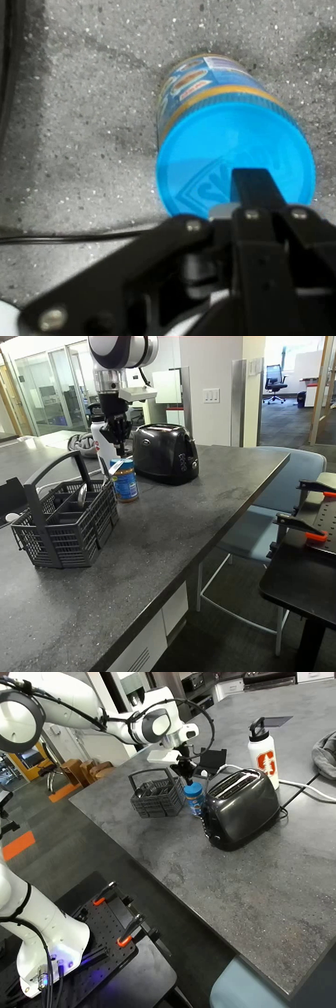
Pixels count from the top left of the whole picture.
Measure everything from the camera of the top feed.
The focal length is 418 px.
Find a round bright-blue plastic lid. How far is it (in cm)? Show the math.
Position in the image: (230, 150)
Edges: (156, 167), (308, 146)
Size in the image = √((308 − 156)² + (167 − 146)²) = 153 px
Actual size ≈ 6.8 cm
Depth = focal length × actual size ÷ size in the image = 418 × 6.8 ÷ 153 = 18.6 cm
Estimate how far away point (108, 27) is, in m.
0.285
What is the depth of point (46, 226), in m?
0.343
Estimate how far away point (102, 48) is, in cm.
29.0
